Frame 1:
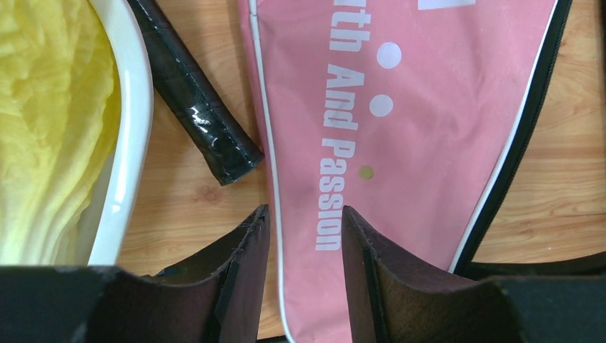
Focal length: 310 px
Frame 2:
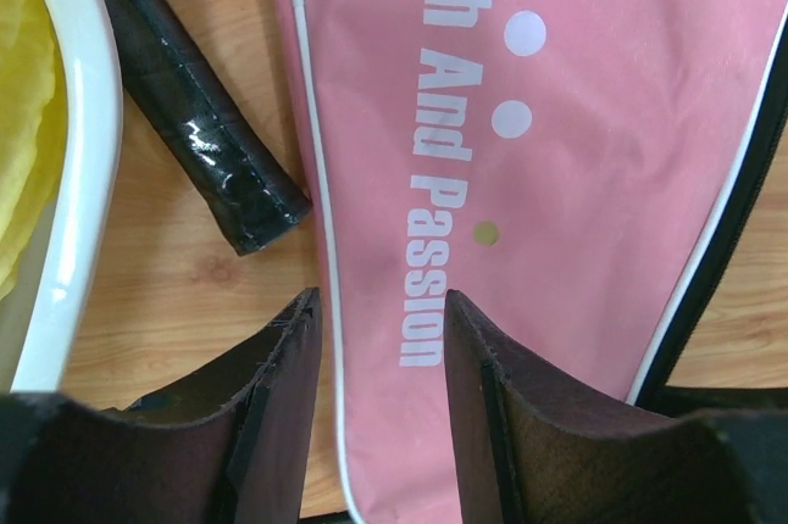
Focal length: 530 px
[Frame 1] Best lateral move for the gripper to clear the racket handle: right.
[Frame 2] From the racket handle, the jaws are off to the right as seen in the photo.
